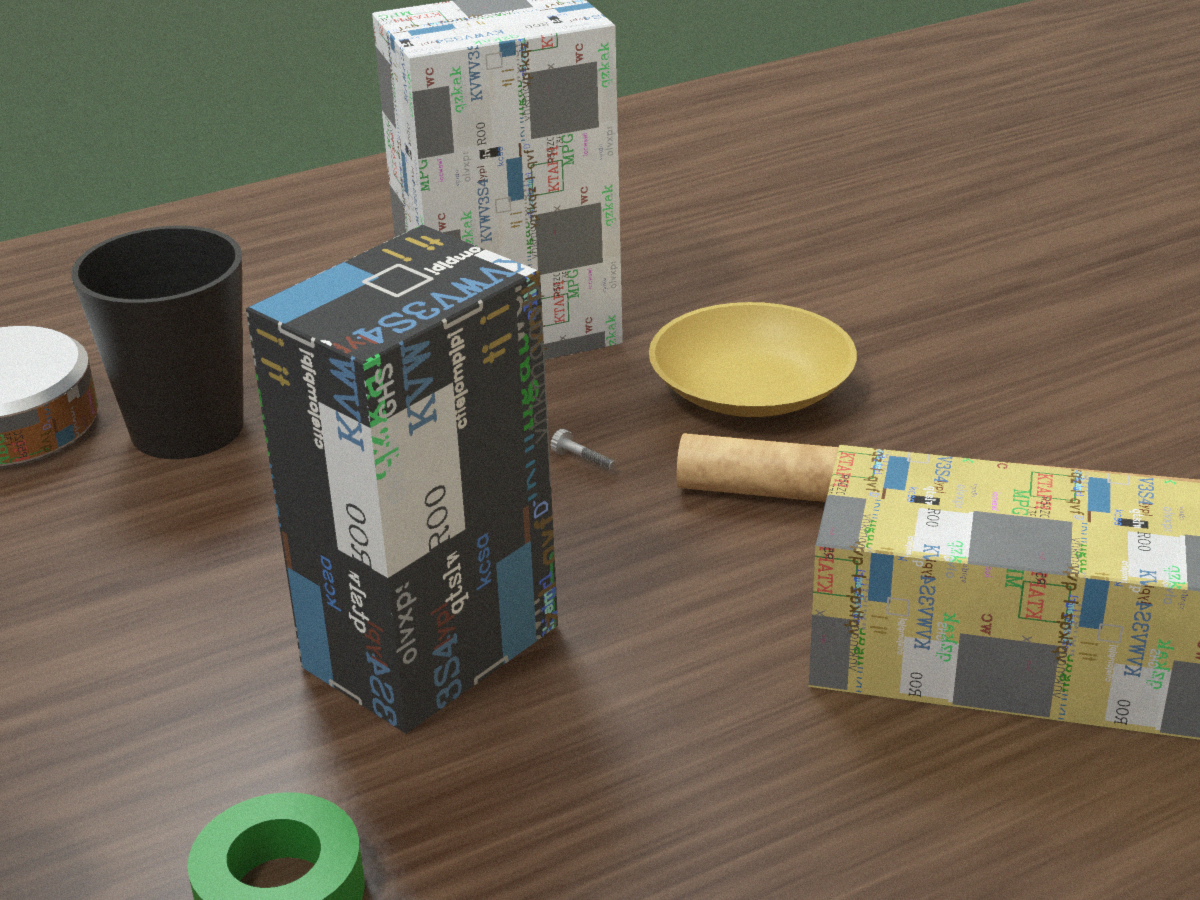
the bolt near x=567, y=444 range from camera ... 83.4 cm.
distance to the spot at x=714, y=324 minus distance to the box near x=410, y=468 ... 28.6 cm.
the bowl near x=752, y=358 observed depth ... 90.3 cm.
the spot at x=576, y=523 distance from lens ... 79.3 cm.
the cup near x=169, y=338 camera distance ... 80.1 cm.
the bowl near x=752, y=358 distance from the spot at x=576, y=523 ... 16.2 cm.
